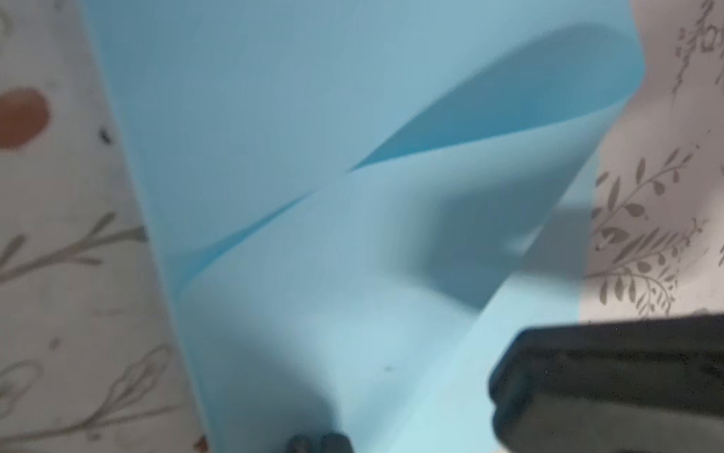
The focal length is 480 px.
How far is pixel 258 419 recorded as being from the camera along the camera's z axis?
3.49 inches

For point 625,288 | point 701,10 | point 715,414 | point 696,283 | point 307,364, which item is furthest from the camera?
point 696,283

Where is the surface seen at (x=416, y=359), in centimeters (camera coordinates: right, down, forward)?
(1.1, 2.6, 10.6)

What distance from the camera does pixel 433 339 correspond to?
0.349 feet

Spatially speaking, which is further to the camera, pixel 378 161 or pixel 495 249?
pixel 495 249

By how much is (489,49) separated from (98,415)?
0.084 metres

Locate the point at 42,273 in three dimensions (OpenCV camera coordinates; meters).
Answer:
(-0.042, 0.006, 0.059)

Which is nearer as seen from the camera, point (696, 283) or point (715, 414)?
point (715, 414)

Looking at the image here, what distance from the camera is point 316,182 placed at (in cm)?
7.5

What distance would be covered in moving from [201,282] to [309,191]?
0.069 feet

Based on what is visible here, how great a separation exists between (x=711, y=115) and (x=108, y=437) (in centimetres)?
15.6

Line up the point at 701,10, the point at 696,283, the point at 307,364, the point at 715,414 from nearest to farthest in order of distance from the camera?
the point at 715,414, the point at 307,364, the point at 701,10, the point at 696,283

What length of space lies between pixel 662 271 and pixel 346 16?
13.4 centimetres

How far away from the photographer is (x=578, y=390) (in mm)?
71

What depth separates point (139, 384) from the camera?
7.3 centimetres

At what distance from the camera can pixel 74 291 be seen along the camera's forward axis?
6.2 cm

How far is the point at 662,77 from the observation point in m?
0.115

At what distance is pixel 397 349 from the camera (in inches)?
4.00

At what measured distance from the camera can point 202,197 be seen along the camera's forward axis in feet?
0.218

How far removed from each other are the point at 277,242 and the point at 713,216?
0.147 meters

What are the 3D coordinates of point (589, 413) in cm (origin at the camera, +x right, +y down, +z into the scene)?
(3.1, 2.4, 7.2)

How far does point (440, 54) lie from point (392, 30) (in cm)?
1.0

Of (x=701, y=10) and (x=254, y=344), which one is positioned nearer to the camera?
(x=254, y=344)
